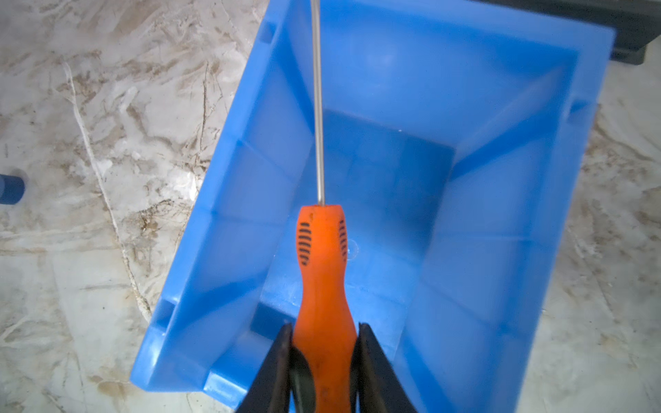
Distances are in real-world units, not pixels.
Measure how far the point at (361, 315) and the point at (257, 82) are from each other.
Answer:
Around 179mm
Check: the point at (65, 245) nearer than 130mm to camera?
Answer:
No
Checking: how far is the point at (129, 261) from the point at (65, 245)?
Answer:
Around 78mm
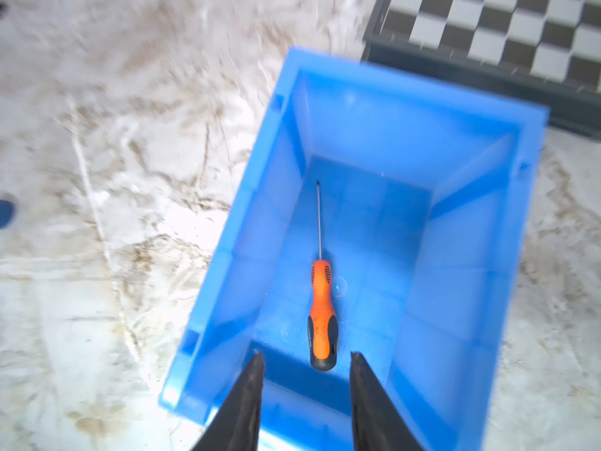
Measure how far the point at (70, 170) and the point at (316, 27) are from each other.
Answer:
Around 315mm
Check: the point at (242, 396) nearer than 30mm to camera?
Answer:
No
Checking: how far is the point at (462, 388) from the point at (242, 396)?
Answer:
Around 114mm
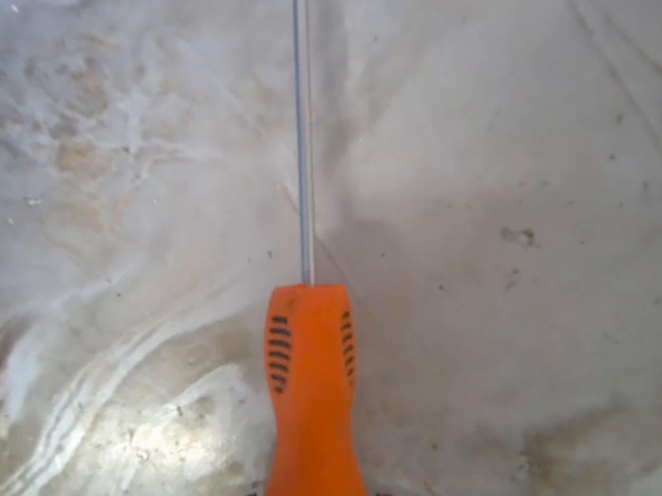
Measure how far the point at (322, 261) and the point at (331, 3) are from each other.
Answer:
Around 52mm
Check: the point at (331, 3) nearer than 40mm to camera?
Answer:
No
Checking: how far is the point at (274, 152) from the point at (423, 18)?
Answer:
Around 42mm
